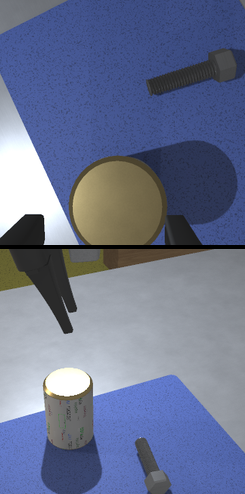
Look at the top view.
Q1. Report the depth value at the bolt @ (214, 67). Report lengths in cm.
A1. It's about 30.9 cm away.

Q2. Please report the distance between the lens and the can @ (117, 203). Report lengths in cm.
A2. Depth: 21.3 cm.

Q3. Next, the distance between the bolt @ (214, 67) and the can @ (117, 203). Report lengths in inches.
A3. Best guess: 7.2 in.

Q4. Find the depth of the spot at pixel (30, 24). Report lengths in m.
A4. I'd estimate 0.354 m.

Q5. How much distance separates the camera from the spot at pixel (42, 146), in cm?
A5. The depth is 33.4 cm.

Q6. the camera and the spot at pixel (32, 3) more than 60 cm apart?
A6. No

